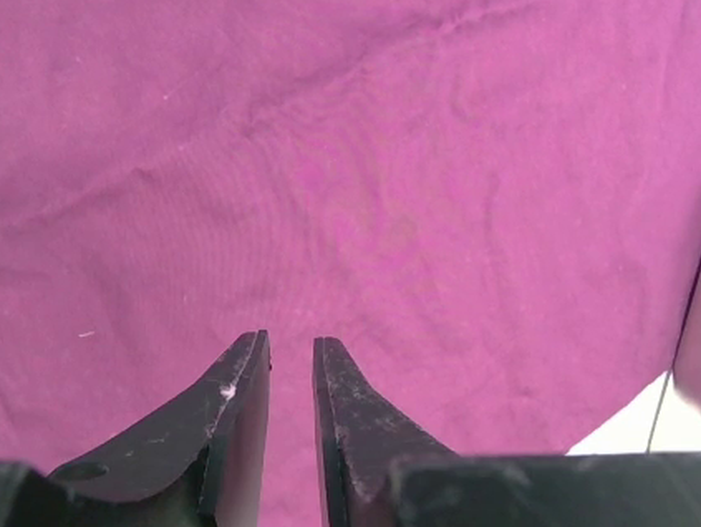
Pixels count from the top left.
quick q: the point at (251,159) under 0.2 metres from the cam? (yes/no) No.
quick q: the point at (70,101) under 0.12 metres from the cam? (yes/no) No.
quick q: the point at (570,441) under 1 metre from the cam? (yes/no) Yes.
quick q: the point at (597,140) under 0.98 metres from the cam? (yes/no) Yes.
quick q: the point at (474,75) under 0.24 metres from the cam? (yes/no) No.
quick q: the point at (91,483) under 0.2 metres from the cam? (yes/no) Yes.
